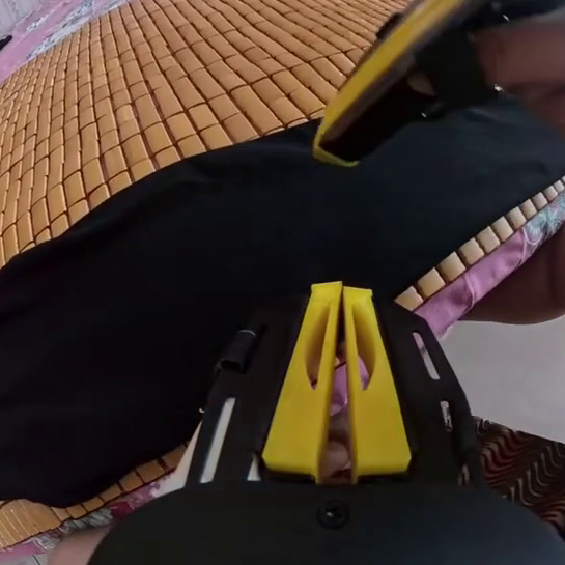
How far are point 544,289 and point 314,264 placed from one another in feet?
1.43

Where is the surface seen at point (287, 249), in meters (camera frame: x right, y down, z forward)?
(0.004, -0.028, 0.248)

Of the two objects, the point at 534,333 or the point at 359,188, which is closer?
the point at 359,188

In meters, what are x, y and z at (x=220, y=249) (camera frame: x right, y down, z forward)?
(-0.055, -0.028, 0.253)

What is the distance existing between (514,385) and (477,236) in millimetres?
977

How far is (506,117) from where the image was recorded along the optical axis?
0.941ft

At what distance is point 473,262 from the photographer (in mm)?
242

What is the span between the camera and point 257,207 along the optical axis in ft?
0.86

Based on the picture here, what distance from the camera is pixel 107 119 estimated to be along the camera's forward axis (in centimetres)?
35.1

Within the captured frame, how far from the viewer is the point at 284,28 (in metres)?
0.39

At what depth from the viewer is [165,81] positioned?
1.212 ft

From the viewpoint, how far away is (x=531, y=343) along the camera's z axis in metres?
0.84

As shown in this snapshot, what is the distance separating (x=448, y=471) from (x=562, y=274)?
0.48m

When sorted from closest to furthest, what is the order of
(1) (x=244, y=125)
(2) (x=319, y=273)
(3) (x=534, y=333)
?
(2) (x=319, y=273), (1) (x=244, y=125), (3) (x=534, y=333)

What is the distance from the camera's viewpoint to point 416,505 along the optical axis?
0.04m

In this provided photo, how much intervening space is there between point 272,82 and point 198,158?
165 millimetres

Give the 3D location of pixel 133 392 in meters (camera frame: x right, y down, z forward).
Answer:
(-0.131, 0.091, 0.227)

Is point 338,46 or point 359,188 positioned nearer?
point 359,188

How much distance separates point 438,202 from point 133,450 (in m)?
0.36

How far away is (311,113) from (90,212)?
27.3 cm

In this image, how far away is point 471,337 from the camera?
889mm

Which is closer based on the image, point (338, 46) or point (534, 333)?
point (338, 46)

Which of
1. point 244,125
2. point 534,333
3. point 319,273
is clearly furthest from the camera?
point 534,333
